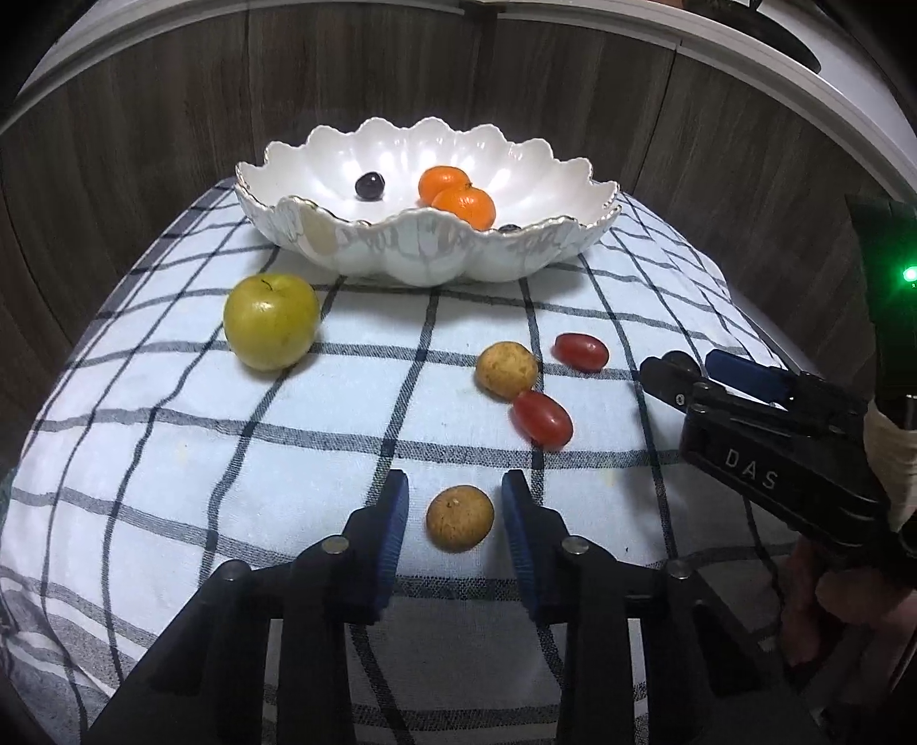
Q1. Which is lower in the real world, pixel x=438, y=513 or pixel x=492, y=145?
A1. pixel x=438, y=513

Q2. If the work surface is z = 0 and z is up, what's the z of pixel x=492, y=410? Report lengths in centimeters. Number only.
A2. 0.0

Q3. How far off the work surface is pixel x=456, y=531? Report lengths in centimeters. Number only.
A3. 1.6

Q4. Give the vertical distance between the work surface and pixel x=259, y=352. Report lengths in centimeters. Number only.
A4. 2.2

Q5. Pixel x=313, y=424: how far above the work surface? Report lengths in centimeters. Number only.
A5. 0.0

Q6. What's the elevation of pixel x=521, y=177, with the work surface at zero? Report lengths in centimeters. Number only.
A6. 3.4

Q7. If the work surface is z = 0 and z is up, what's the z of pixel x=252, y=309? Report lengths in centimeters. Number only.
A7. 3.8

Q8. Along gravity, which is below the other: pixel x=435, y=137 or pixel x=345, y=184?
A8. pixel x=345, y=184

